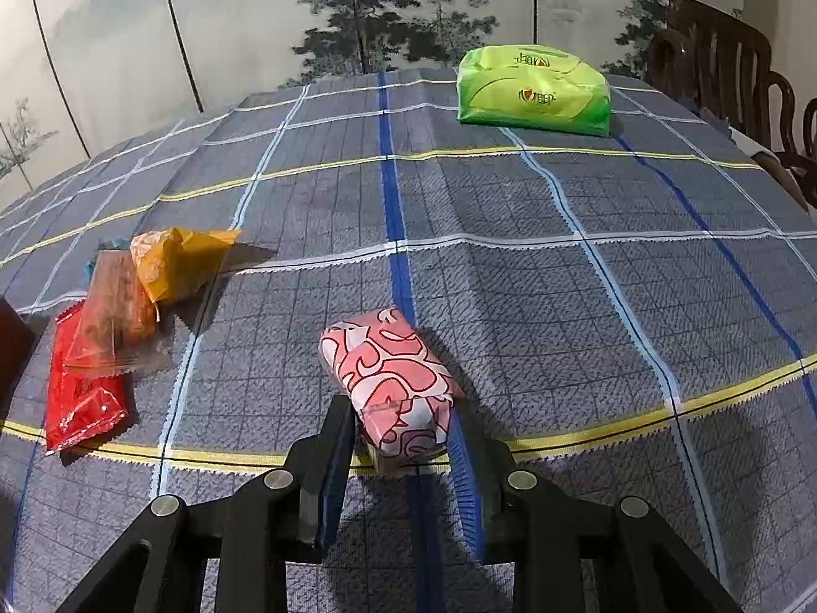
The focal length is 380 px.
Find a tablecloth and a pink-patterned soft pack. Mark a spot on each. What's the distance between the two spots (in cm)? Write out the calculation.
Tablecloth: at (582, 323), depth ≈ 15.3 cm
Pink-patterned soft pack: at (390, 379), depth ≈ 11.7 cm
Gap across the image ≈ 8.5 cm
Depth gap = 15.3 - 11.7 = 3.6 cm
Straight-line distance = sqrt(gap across the image^2 + depth gap^2) = sqrt(8.5^2 + 3.6^2) = 9.2 cm
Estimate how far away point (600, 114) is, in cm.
26.0
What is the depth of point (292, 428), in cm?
13.6
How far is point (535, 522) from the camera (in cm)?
6.2
